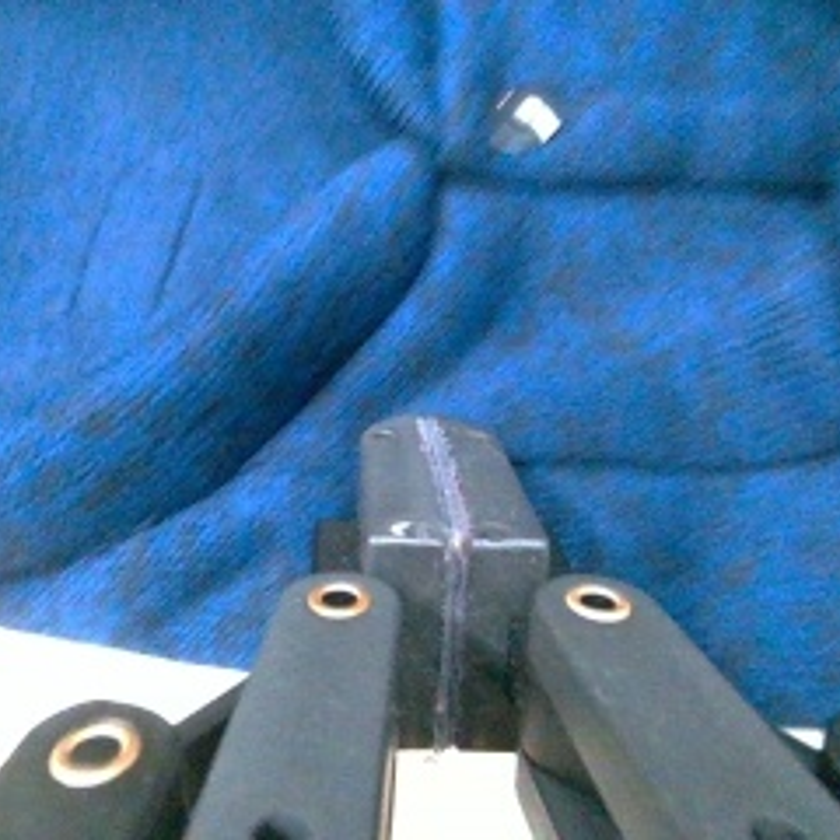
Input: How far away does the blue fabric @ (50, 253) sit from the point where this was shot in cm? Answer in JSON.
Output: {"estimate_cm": 15}
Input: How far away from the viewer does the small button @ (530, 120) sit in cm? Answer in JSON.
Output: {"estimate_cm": 14}
